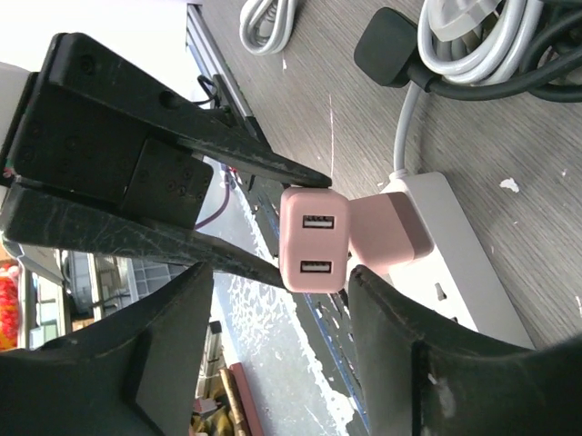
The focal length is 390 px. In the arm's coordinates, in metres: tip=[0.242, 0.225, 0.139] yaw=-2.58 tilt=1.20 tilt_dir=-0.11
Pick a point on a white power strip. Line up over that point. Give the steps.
White power strip: at (450, 281)
Going straight down, the gripper lands at: (331, 260)
Error right in the image ≈ -0.007 m (as if seen from straight overhead; perspective puts the point's pixel right of the landing spot)
Error up in the image ≈ -0.028 m
Image right, in the arm's axes = (cos(yaw), sin(yaw)) = (cos(-2.58), sin(-2.58)) = (-0.846, -0.533)
Image up, in the arm's axes = (-sin(yaw), cos(yaw)) = (0.533, -0.846)
Move = error right · image right + error up · image up = -0.007 · (-0.846, -0.533) + (-0.028) · (0.533, -0.846) = (-0.009, 0.027) m
Goal = tip + move = (0.242, 0.225) + (-0.009, 0.027) = (0.233, 0.252) m
Distance to move = √((-0.009)² + 0.027²) = 0.028 m
Lined up before moving (within 0.02 m)? 0.028 ≥ 0.02, so no
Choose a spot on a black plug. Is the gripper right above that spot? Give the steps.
Black plug: at (388, 61)
Going straight down, the gripper lands at: (331, 260)
Error right in the image ≈ -0.056 m (as if seen from straight overhead; perspective puts the point's pixel right of the landing spot)
Error up in the image ≈ 0.086 m
Image right, in the arm's axes = (cos(yaw), sin(yaw)) = (cos(-2.58), sin(-2.58)) = (-0.846, -0.533)
Image up, in the arm's axes = (-sin(yaw), cos(yaw)) = (0.533, -0.846)
Move = error right · image right + error up · image up = -0.056 · (-0.846, -0.533) + 0.086 · (0.533, -0.846) = (0.093, -0.043) m
Goal = tip + move = (0.242, 0.225) + (0.093, -0.043) = (0.335, 0.182) m
Distance to move = √(0.093² + (-0.043)²) = 0.102 m
Lined up (within 0.02 m)? 0.102 ≥ 0.02, so no
